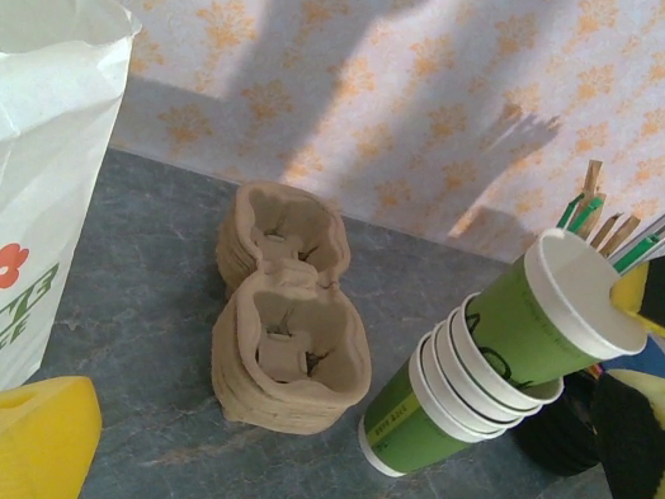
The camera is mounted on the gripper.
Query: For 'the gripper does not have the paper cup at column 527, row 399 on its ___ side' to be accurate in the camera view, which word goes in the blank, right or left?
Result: Left
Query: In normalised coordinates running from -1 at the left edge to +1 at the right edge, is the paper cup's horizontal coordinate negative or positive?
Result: Positive
